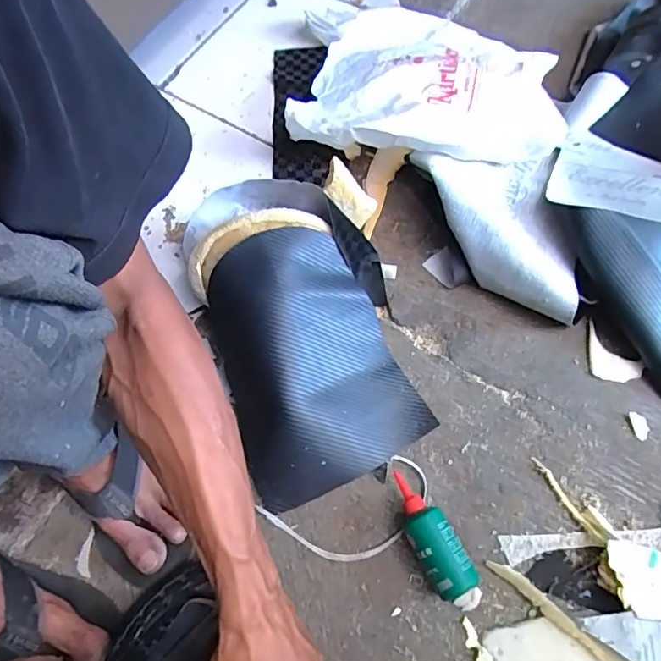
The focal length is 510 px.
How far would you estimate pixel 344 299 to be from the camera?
56.1cm

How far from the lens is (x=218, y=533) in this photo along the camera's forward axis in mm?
367

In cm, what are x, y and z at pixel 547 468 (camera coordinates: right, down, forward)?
(22.4, 14.2, 52.4)

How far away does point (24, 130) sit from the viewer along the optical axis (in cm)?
21.6

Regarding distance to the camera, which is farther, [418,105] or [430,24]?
[430,24]

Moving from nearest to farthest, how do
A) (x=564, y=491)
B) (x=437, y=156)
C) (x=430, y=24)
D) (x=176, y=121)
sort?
(x=176, y=121) < (x=564, y=491) < (x=437, y=156) < (x=430, y=24)

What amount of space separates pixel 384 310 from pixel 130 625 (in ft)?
1.343

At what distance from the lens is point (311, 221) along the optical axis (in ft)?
1.809

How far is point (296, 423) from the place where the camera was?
20.60 inches

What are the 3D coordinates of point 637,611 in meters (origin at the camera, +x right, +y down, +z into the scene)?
(0.268, 0.245, 0.445)

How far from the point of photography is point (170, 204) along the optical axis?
65.9cm

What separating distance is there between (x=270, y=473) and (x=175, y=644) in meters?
0.170

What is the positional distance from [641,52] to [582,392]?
1.558 feet

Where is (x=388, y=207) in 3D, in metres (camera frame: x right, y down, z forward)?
(0.077, -0.164, 0.674)

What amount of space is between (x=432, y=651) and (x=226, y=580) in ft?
0.749

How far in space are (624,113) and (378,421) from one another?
51.5 cm

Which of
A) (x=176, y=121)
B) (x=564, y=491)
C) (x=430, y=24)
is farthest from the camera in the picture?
(x=430, y=24)

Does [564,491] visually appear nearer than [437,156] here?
Yes

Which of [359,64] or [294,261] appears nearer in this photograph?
[294,261]

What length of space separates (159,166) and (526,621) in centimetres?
49.3

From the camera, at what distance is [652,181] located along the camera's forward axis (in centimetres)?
57.7

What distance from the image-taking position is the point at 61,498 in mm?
546

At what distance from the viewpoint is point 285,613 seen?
1.288 ft
